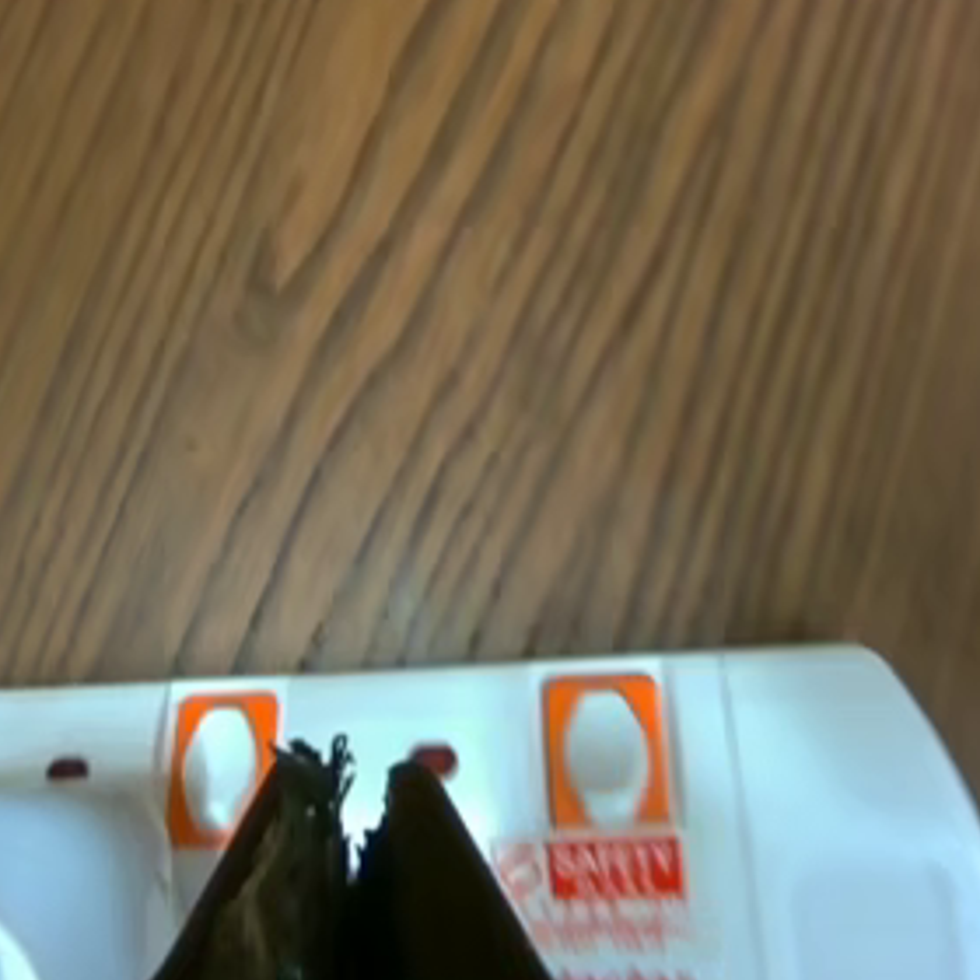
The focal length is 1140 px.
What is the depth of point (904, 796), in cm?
14.5
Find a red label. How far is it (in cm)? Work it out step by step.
Location: (603, 866)
Opposite edges: (551, 868), (680, 868)
Span in the image = 680 - 551 = 129 px
Physical span ≈ 1.7 cm
Depth = focal length · physical span / span in the image = 1140 · 1.7 / 129 = 15.0 cm
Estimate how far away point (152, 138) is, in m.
0.22
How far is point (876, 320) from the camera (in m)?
0.19
